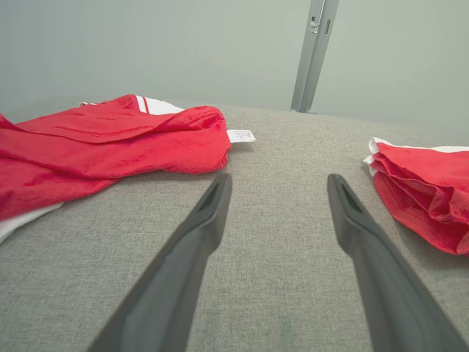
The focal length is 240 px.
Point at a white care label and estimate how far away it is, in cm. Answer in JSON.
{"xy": [239, 135], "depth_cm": 28.9}
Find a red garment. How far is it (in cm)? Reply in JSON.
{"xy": [34, 164], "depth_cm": 19.7}
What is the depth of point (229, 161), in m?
0.28
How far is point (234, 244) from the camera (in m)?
0.20
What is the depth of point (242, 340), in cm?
14.8
